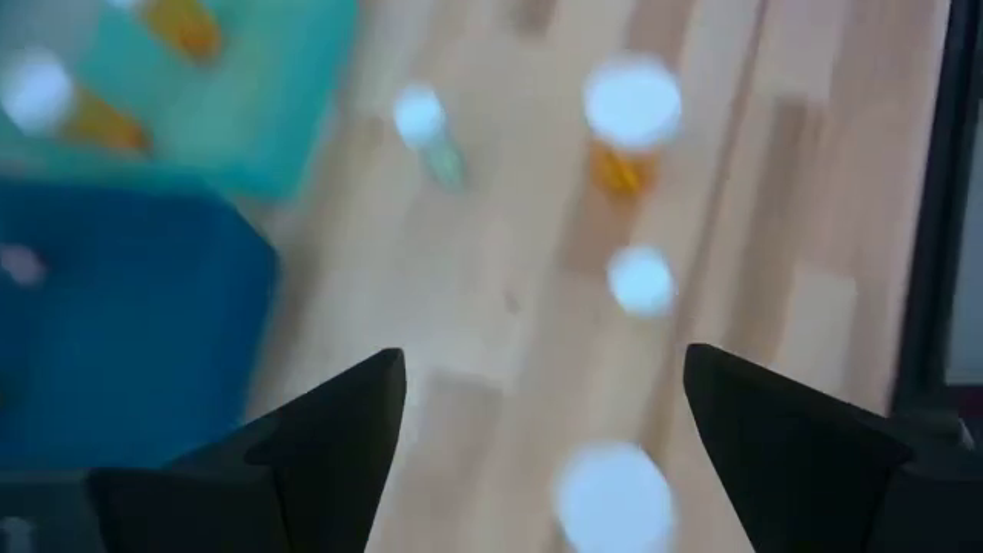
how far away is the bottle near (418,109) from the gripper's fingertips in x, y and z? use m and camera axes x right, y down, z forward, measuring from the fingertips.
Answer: (-0.053, -0.113, 0.162)
